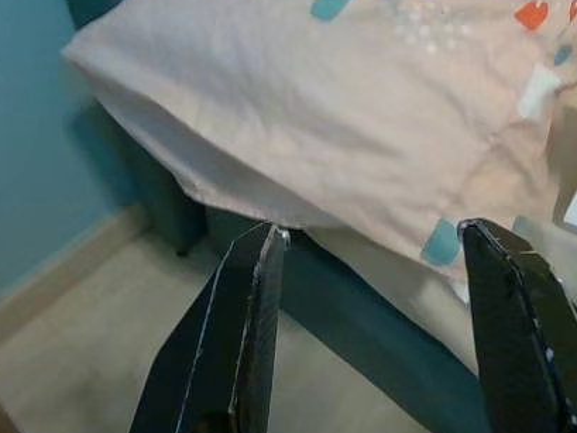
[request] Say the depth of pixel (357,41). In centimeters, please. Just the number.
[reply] 39.6
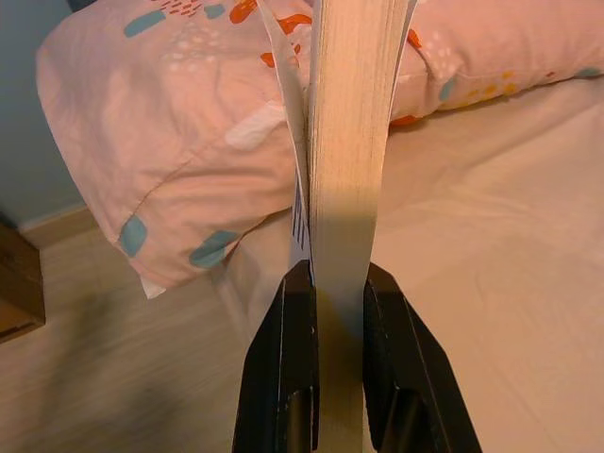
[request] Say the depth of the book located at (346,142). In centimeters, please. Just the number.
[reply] 8.3
